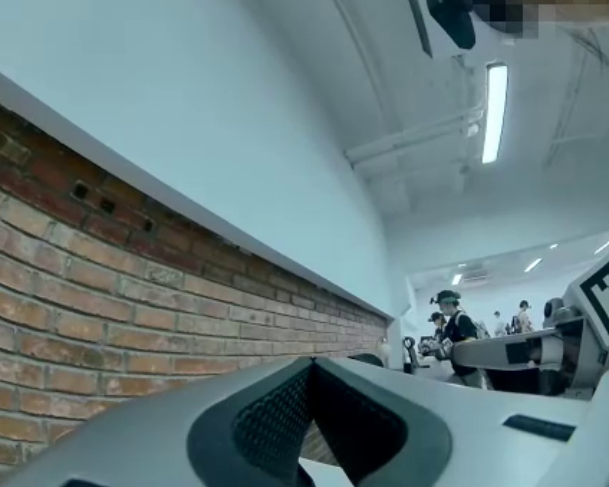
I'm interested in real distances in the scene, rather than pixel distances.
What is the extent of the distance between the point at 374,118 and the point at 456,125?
807 millimetres

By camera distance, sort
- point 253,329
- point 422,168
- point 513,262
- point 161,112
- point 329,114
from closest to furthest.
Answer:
point 161,112, point 253,329, point 329,114, point 422,168, point 513,262

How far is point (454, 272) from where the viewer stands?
4.44 m

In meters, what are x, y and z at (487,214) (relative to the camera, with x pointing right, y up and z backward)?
(2.775, 0.462, -2.660)

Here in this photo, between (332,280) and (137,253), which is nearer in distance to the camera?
(137,253)

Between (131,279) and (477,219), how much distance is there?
150.80 inches

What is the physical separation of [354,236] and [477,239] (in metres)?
2.34

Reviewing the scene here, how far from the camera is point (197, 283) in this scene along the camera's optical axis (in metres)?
0.63

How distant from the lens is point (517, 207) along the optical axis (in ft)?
8.00

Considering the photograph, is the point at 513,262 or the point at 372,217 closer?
the point at 372,217

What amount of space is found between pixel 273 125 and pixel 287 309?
875 mm

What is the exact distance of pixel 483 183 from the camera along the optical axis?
282.5 centimetres

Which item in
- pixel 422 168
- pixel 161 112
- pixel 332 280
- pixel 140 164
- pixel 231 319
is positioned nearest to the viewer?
pixel 140 164

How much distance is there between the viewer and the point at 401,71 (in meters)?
1.61

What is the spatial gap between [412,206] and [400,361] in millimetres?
2403

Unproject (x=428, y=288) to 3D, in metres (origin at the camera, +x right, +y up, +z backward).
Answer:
(3.081, -1.105, -4.831)

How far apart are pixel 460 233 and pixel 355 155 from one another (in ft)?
6.92

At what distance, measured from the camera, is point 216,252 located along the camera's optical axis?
0.72m

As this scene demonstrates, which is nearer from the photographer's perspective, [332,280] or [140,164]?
[140,164]

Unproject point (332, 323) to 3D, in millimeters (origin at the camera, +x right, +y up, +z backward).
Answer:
(182, -535, -1373)

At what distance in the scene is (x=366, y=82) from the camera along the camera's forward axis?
5.486 ft

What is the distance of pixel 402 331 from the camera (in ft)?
8.88

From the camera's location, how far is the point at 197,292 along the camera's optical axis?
626mm
